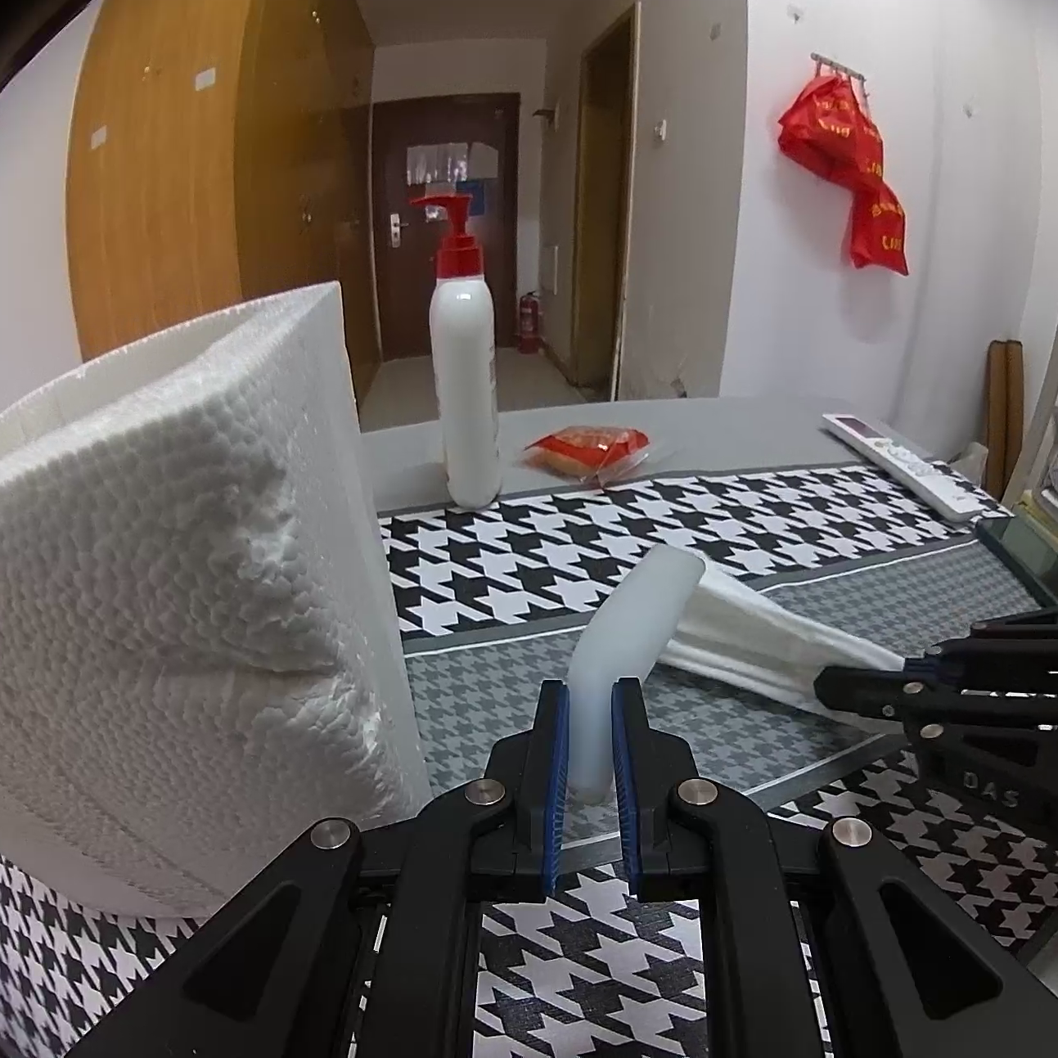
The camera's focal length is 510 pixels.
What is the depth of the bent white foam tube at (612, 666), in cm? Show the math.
Actual span ≈ 2.0 cm
Endpoints: (573, 650), (644, 680)
Span in pixels = √((644 - 573)² + (680 - 650)²) = 77 px
Depth = focal length · actual span / span in pixels = 510 · 2.0 / 77 = 13.2 cm
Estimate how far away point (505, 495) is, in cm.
33.9
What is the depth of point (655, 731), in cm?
9.8
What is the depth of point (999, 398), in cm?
153.7
